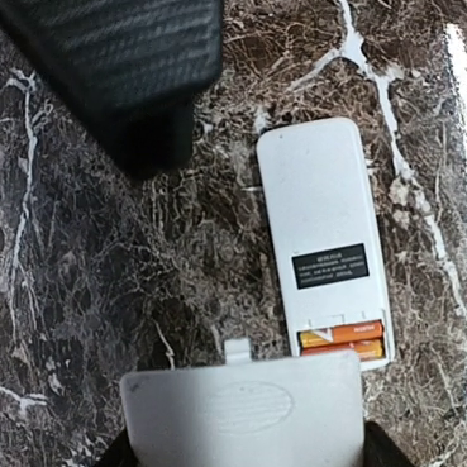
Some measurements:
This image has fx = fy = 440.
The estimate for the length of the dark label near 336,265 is 37 mm.
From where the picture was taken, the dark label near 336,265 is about 212 mm away.
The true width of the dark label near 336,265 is 16 mm.
